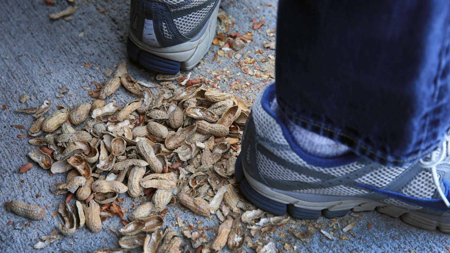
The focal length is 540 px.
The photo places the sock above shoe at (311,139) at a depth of 0.427 metres.
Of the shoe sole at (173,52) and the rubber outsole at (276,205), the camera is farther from the shoe sole.
